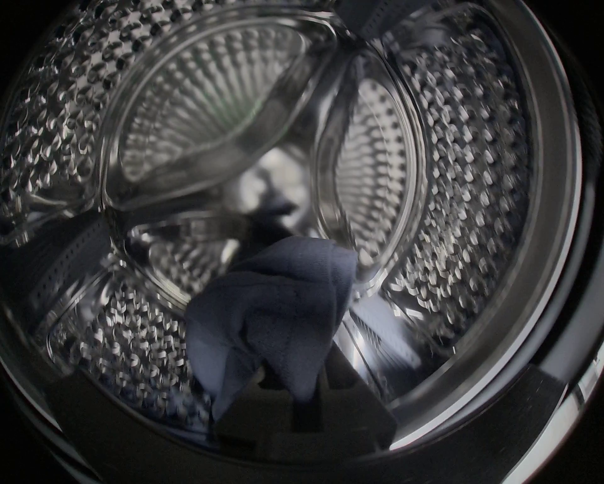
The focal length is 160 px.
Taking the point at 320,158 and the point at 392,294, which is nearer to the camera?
the point at 320,158

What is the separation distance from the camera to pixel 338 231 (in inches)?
8.69

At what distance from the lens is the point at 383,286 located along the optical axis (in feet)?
0.967

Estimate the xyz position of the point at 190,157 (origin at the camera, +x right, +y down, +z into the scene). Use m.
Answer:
(-0.124, -0.094, 0.148)

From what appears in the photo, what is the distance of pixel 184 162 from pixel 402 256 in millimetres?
362

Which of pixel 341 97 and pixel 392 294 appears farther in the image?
pixel 392 294

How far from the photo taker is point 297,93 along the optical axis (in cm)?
14.2

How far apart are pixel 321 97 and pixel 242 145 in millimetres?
106

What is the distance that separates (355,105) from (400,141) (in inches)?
4.01

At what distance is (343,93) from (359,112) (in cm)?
4.0

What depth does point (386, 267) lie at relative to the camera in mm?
292

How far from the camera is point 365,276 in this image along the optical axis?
0.293 m

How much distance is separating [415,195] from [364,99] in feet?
0.578

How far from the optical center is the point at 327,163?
17.6cm

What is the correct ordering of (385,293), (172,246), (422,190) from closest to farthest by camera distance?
(172,246) → (422,190) → (385,293)

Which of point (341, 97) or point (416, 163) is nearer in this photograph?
point (341, 97)

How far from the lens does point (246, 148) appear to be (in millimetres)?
153

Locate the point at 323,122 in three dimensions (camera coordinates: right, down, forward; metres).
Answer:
(0.025, -0.134, 0.157)

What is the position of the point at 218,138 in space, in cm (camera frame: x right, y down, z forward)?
(-9.0, -11.1, 14.6)

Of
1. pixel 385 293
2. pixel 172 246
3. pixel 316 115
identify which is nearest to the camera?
pixel 316 115

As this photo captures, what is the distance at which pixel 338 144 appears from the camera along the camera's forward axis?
17.4cm

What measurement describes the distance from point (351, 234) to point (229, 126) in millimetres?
212

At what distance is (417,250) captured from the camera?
246 millimetres
